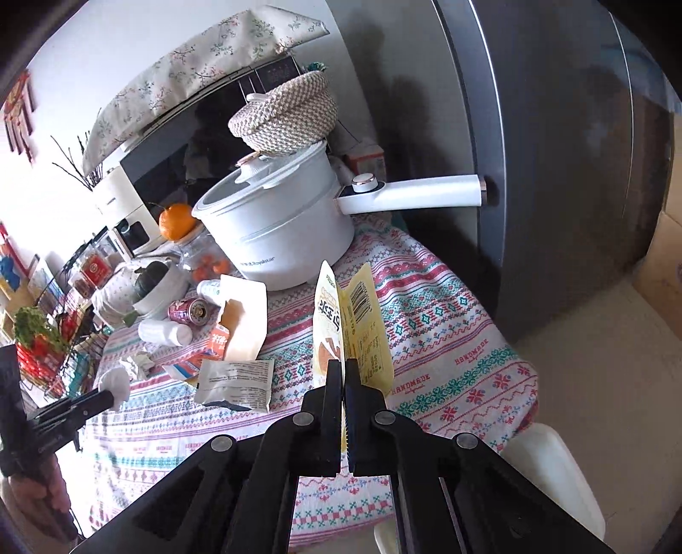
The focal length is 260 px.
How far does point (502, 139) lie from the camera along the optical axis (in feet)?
0.70

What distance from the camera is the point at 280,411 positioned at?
276 mm

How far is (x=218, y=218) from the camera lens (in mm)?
307

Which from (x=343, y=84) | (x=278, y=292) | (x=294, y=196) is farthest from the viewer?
(x=343, y=84)

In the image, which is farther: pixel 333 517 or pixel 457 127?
pixel 457 127

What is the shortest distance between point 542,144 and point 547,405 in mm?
500

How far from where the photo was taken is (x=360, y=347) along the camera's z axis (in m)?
0.13

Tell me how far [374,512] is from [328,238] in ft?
1.13

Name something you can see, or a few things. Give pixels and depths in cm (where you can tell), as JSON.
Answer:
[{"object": "white bin", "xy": [550, 477]}, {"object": "grey-white pouch", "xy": [237, 382], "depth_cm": 29.2}, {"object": "yellow snack wrapper", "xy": [354, 328], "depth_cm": 14.2}, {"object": "tissue", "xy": [115, 382]}]

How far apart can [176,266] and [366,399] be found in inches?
24.11

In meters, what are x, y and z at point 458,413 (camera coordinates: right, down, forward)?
(0.102, 0.100, 0.201)

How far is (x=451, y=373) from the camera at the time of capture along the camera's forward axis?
0.24 metres

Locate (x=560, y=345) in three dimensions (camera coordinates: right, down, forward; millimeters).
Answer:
(531, 112, 469)

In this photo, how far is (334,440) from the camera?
2.87 inches

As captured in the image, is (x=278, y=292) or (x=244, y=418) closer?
(x=244, y=418)

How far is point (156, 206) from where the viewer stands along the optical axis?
47.8 cm

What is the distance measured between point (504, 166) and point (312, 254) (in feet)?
0.93

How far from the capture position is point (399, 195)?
318mm
